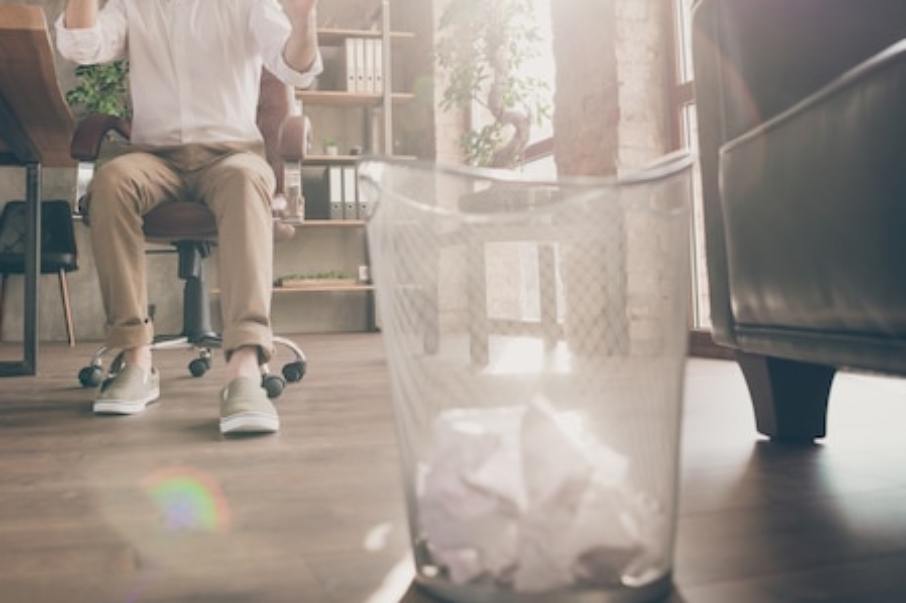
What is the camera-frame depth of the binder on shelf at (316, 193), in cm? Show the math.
Edge pixels: (315, 167), (318, 219)
Real size across the line of sight: about 31.0 cm
Apparent size = sqrt((318 - 315)^2 + (219 - 167)^2) = 52 px
Focal length: about 820 px
Depth = focal length * real size / apparent size = 820 * 31.0 / 52 = 488.8 cm
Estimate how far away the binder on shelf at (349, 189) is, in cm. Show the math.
Edge pixels: (348, 165), (351, 220)
Real size across the line of sight: about 31.4 cm
Apparent size = sqrt((351 - 348)^2 + (220 - 165)^2) = 55 px
Depth = focal length * real size / apparent size = 820 * 31.4 / 55 = 468.1 cm
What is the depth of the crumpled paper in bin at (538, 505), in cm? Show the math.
Edge pixels: (417, 502), (658, 502)
Real size across the line of sight: about 18.1 cm
Apparent size = 658 - 417 = 241 px
Depth = focal length * real size / apparent size = 820 * 18.1 / 241 = 61.6 cm
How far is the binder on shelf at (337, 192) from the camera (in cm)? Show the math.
Edge pixels: (335, 165), (336, 220)
Real size across the line of sight: about 31.8 cm
Apparent size = sqrt((336 - 335)^2 + (220 - 165)^2) = 55 px
Depth = focal length * real size / apparent size = 820 * 31.8 / 55 = 474.1 cm
